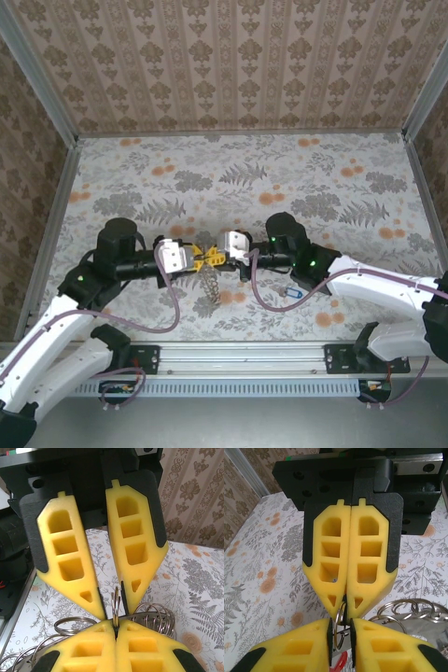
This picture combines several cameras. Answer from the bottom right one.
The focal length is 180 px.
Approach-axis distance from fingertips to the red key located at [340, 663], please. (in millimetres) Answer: 117
